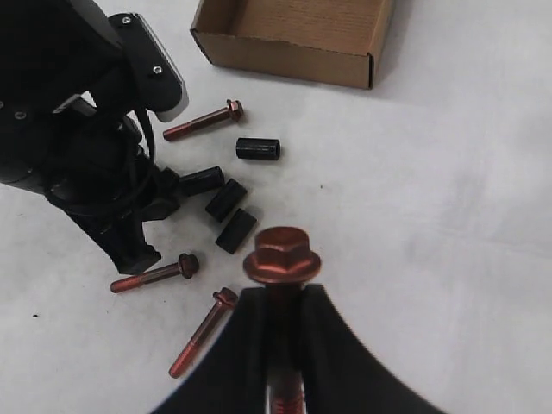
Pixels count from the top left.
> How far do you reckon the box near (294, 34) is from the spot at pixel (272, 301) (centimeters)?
Approx. 31.1 cm.
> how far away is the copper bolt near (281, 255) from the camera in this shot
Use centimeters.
Approx. 10.2 cm.
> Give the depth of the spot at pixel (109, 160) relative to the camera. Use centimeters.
Approx. 23.1 cm.
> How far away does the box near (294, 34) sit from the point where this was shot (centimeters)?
Approx. 36.8 cm.
